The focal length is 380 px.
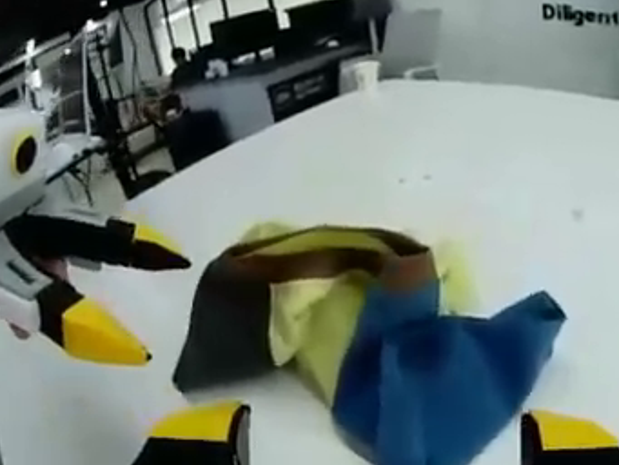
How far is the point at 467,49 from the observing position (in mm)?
2266

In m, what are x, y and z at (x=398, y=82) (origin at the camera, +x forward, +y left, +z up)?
(1.073, -0.255, 0.453)

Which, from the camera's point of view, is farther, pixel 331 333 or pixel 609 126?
pixel 609 126

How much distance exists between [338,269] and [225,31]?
288.2 centimetres

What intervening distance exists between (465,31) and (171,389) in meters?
2.650

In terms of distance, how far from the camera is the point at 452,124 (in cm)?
65.8

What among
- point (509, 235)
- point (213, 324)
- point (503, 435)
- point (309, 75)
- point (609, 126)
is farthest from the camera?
point (309, 75)

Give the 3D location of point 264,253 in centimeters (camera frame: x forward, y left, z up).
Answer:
(24.7, 2.9, -1.3)

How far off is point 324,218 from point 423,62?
2.054m

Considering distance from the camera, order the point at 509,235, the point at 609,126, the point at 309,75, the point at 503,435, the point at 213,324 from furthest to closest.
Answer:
the point at 309,75 > the point at 609,126 > the point at 509,235 > the point at 213,324 > the point at 503,435

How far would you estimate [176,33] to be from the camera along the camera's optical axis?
5.449 metres

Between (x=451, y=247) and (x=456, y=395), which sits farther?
(x=451, y=247)

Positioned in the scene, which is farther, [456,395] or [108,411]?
[108,411]

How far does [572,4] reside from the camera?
1657 millimetres

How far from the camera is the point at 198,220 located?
1.800ft

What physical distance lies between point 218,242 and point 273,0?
14.496 ft

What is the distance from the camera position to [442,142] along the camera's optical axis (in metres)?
0.586

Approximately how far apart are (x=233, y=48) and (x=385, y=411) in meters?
2.945

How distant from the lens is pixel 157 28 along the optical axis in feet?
17.839

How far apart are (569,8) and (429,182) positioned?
2296mm

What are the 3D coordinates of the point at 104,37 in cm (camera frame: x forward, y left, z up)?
(265.0, 183.1, 163.0)

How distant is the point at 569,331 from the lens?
23.0 cm

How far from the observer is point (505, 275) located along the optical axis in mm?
302
